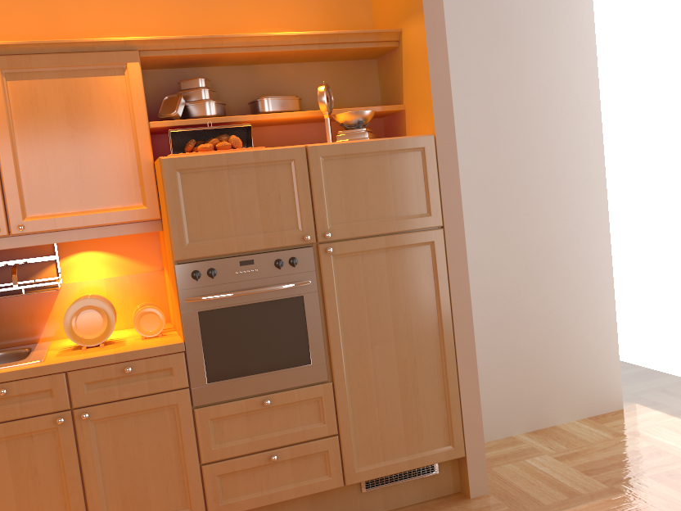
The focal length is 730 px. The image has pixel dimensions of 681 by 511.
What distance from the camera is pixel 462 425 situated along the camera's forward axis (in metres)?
3.35

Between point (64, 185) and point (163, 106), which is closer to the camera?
point (64, 185)

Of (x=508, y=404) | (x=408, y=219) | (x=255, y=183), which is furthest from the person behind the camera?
(x=508, y=404)

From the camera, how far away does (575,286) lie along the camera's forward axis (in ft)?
13.8

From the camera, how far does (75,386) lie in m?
2.81

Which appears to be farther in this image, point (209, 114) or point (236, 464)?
point (209, 114)

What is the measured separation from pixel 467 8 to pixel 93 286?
7.89 feet

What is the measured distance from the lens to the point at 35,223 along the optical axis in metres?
2.99

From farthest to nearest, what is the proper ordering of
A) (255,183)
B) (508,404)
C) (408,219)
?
(508,404) → (408,219) → (255,183)

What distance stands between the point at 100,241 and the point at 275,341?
996 mm

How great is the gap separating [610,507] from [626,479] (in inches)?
12.3

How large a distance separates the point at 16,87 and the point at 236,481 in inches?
72.4

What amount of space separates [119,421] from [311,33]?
6.09 ft

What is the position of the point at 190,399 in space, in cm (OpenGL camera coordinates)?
(-61, -58, -295)

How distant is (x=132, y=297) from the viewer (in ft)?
11.3

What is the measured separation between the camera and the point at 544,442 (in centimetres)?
397

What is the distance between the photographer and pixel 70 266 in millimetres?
3352

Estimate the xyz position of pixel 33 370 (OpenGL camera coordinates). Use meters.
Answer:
(-1.16, -0.43, -2.77)

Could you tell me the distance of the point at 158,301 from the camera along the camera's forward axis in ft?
11.4

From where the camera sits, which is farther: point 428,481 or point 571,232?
point 571,232

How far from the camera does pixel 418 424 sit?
129 inches

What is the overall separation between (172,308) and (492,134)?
6.44ft

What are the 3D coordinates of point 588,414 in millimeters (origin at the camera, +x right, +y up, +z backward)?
(1482, -949, -4281)
